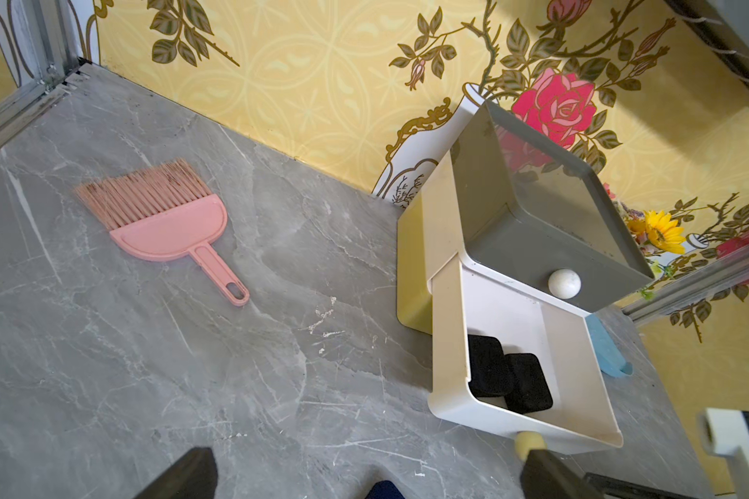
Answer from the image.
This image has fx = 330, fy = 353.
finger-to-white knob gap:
12.5 in
